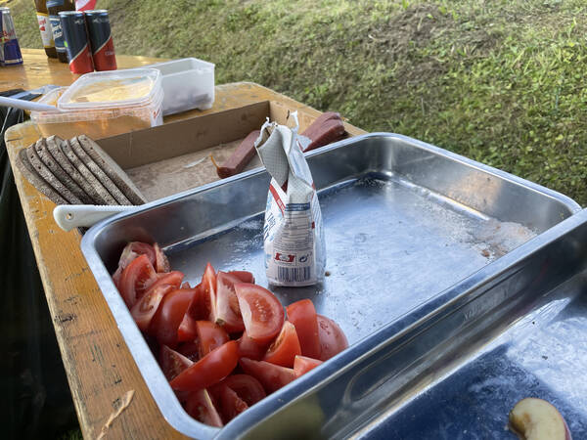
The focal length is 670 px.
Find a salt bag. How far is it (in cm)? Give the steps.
Pixel: (290, 210)
Opposite edges: (290, 114), (299, 285)
Size in the image = √((299 − 290)² + (285 − 114)²) = 171 px
True size ≈ 17.6 cm
Depth = focal length × true size / size in the image = 670 × 17.6 / 171 = 69.0 cm
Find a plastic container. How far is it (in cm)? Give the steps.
Pixel: (104, 105)
Opposite edges: (32, 119), (162, 92)
Size in the image = √((162 − 32)² + (119 − 92)²) = 133 px
True size ≈ 20.5 cm
Depth = focal length × true size / size in the image = 670 × 20.5 / 133 = 103.3 cm
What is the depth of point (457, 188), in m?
0.856
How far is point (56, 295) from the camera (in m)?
0.696
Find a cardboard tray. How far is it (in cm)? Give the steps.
Pixel: (191, 148)
Opposite edges: (124, 169), (312, 114)
Size in the image = √((312 − 124)² + (169 − 114)²) = 196 px
True size ≈ 30.6 cm
Depth = focal length × true size / size in the image = 670 × 30.6 / 196 = 104.6 cm
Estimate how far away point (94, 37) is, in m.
1.275
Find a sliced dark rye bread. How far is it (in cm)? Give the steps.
Pixel: (112, 169)
Opposite edges: (80, 135), (143, 202)
Size in the image = √((143 − 80)² + (202 − 135)²) = 92 px
True size ≈ 11.3 cm
Depth = focal length × true size / size in the image = 670 × 11.3 / 92 = 82.3 cm
